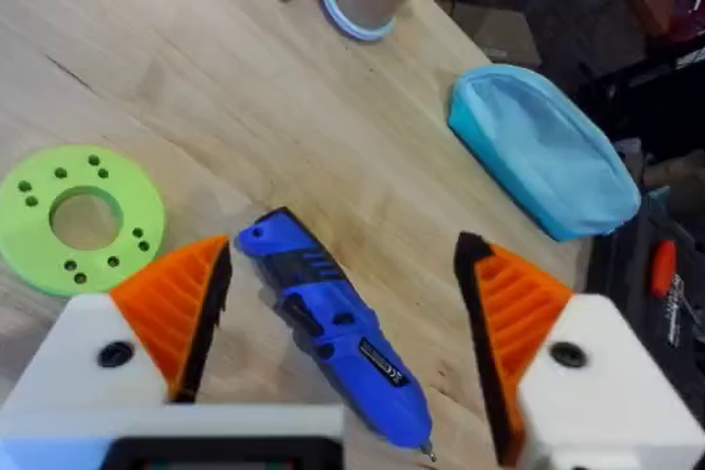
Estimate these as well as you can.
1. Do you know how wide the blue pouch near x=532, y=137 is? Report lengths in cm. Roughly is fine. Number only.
10
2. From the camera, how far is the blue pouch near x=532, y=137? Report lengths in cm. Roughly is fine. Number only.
46
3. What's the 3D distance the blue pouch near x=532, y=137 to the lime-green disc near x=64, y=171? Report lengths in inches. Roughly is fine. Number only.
16
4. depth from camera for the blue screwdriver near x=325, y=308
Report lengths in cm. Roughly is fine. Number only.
32
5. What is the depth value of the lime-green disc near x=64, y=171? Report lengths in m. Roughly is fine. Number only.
0.27
